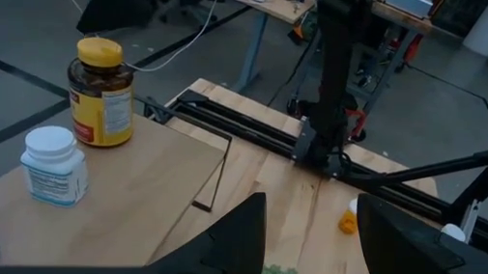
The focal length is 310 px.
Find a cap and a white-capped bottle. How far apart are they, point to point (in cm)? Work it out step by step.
Cap: pixel (100, 51), depth ≈ 36.2 cm
White-capped bottle: pixel (52, 158), depth ≈ 30.9 cm
Offset in the image plane ≈ 12.5 cm
Depth offset = 36.2 - 30.9 = 5.3 cm
Distance = sqrt(offset in the image plane^2 + depth offset^2) = sqrt(12.5^2 + 5.3^2) = 13.6 cm
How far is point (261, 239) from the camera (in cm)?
9.4
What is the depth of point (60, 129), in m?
0.324
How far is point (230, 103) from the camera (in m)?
0.875
